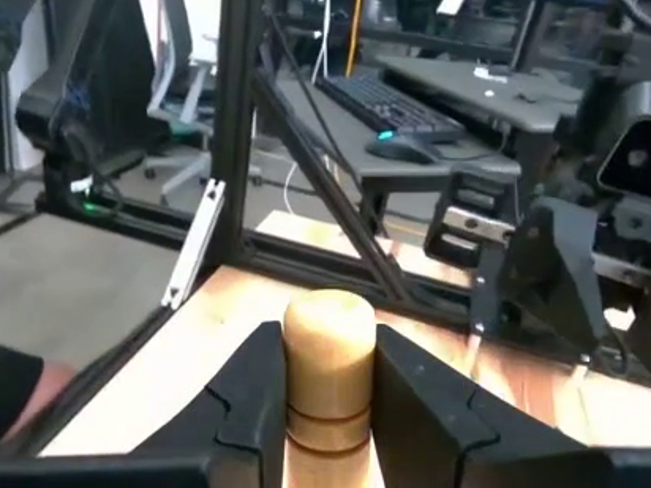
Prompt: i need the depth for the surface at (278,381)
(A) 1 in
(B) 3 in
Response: (B) 3 in

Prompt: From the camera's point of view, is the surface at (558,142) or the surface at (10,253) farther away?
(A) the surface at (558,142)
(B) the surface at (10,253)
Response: (B) the surface at (10,253)

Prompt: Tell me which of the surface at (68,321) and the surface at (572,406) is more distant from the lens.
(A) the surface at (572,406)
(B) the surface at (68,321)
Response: (B) the surface at (68,321)

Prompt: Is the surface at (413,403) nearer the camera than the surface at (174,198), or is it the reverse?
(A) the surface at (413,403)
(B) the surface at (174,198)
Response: (A) the surface at (413,403)

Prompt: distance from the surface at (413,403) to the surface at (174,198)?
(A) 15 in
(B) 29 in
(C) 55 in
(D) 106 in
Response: (D) 106 in

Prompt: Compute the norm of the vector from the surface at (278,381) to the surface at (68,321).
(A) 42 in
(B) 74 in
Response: (B) 74 in

